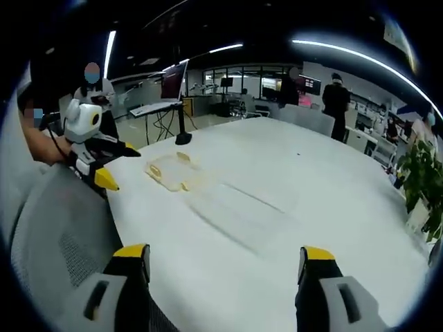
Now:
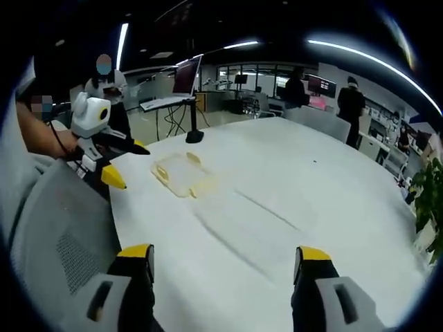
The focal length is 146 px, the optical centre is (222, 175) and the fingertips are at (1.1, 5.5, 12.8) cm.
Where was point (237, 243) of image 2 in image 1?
[228, 228]
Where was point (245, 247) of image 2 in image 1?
[236, 231]
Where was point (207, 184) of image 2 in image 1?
[198, 179]
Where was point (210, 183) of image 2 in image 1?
[201, 178]
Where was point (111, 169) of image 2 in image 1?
[104, 172]
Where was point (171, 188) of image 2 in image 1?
[164, 184]
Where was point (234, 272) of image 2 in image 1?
[228, 254]
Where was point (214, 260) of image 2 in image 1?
[208, 244]
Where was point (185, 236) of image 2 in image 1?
[179, 224]
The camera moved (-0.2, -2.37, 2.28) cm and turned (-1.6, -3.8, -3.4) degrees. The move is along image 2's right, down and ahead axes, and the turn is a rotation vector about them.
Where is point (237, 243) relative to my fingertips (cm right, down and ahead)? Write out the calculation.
In image 1: (228, 228)
Lens distortion: too large to triangulate
Depth by eye: about 21.2 cm
Right of the camera: about 2.3 cm
Down from the camera: about 10.8 cm
Offset = (right, down, depth) - fingertips = (2.3, 10.8, 21.2) - (1.1, 5.5, 12.8) = (1.2, 5.3, 8.4) cm
Would the fingertips close on that exact spot? no
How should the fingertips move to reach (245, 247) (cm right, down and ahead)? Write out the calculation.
In image 1: (236, 231)
Lens distortion: too large to triangulate
Depth by eye: about 20.6 cm
Right of the camera: about 3.6 cm
Down from the camera: about 11.1 cm
Offset = (right, down, depth) - fingertips = (3.6, 11.1, 20.6) - (1.1, 5.5, 12.8) = (2.5, 5.6, 7.8) cm
Would the fingertips close on that exact spot? no
